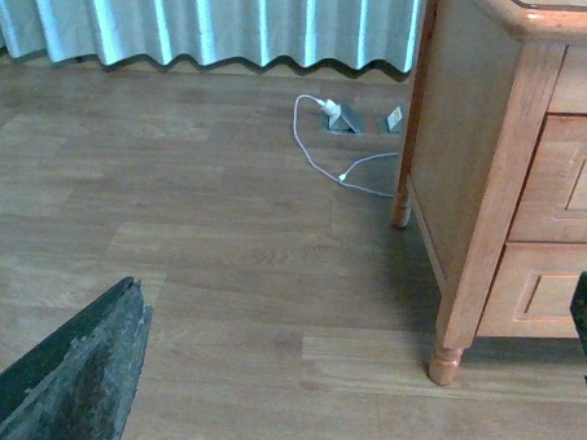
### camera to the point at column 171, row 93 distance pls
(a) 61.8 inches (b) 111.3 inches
a

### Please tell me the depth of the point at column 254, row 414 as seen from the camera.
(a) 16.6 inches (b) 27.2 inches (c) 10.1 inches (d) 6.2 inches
b

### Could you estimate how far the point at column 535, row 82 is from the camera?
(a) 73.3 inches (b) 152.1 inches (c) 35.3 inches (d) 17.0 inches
d

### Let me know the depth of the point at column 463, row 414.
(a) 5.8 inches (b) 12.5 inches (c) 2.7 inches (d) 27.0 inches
d

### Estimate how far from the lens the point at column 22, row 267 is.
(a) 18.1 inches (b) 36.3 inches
b

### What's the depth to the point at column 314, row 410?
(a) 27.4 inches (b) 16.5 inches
a

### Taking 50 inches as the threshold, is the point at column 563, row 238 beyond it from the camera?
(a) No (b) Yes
a

